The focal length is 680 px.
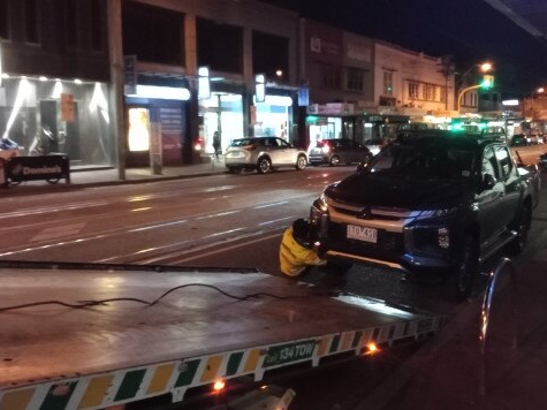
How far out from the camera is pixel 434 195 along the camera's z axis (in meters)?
7.47

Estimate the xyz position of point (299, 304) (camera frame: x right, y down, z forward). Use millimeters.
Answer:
(219, 820, 5617)

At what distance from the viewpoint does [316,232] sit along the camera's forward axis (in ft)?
26.1

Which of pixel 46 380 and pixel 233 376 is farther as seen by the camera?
pixel 233 376

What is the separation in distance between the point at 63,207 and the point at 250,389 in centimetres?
1422

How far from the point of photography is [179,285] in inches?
229

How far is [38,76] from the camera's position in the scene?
2810 centimetres

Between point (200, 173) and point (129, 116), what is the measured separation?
5.52 meters

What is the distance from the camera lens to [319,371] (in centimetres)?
533

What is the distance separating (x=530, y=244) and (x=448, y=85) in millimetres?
57238

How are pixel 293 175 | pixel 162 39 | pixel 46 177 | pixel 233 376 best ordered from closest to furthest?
pixel 233 376 → pixel 46 177 → pixel 293 175 → pixel 162 39

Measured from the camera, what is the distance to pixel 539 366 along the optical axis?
5.28 metres

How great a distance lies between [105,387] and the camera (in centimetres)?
299

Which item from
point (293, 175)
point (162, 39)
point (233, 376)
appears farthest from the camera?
point (162, 39)

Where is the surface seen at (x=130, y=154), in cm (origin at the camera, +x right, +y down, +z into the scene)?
(-690, -242, 3340)

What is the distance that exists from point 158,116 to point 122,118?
5236 millimetres

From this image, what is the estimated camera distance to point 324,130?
48.1 m

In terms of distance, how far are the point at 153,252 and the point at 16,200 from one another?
34.1 ft

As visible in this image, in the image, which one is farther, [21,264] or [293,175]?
[293,175]

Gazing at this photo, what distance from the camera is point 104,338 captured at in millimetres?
3690

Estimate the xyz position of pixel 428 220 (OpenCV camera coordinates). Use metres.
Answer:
(1.63, 0.16, 7.10)

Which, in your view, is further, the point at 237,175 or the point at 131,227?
the point at 237,175

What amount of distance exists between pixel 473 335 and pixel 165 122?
30.1m
